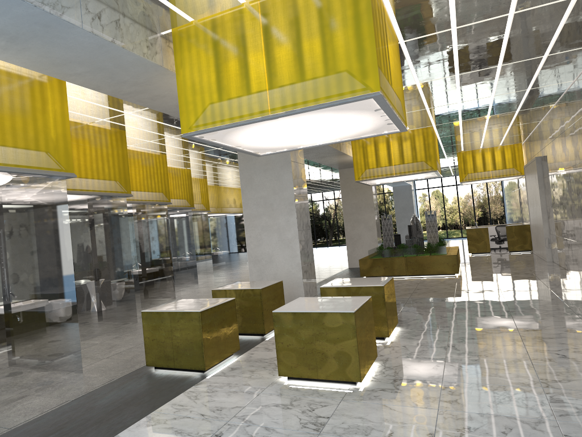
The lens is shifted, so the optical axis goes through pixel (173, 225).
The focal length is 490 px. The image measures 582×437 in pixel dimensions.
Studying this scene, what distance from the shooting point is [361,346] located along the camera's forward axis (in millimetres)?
7457

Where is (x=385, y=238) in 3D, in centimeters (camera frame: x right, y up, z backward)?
(974, -56, -2225)

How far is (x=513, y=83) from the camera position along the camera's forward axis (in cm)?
1350

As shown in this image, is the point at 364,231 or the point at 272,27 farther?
the point at 364,231

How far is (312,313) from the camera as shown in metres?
7.56

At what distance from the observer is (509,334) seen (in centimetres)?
952

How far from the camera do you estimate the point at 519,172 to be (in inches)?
1038

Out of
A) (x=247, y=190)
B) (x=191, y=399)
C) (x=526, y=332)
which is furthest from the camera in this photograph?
(x=247, y=190)

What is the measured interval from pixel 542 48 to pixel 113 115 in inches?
395

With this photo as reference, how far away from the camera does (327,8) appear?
265 inches

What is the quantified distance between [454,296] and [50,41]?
44.1 ft

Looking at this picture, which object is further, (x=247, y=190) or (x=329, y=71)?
(x=247, y=190)

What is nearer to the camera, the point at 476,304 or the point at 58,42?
the point at 58,42

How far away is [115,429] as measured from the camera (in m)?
6.50

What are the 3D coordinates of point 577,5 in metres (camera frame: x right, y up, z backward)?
(7.08, 3.85, -8.48)

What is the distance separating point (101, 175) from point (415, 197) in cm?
4222

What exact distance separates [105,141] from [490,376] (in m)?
10.7

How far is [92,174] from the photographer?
13477mm

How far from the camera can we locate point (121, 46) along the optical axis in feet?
23.6

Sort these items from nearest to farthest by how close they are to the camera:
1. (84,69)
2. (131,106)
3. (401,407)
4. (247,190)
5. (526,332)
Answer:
(401,407), (84,69), (526,332), (131,106), (247,190)

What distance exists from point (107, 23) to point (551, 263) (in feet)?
72.2

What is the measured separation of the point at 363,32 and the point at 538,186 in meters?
19.7

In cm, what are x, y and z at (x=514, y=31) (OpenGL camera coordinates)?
(665, 379, -944)
